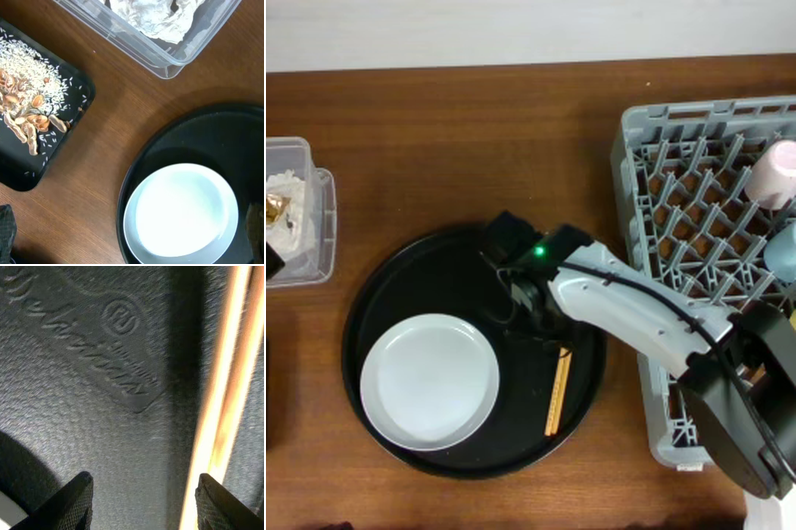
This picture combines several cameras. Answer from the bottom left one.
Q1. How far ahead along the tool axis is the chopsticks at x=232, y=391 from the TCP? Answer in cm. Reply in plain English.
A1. Along the tool axis, the chopsticks at x=232, y=391 sits beyond the tool tip by 2.2 cm.

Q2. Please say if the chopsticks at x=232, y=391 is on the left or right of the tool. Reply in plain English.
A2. Relative to my fingers, the chopsticks at x=232, y=391 is on my right.

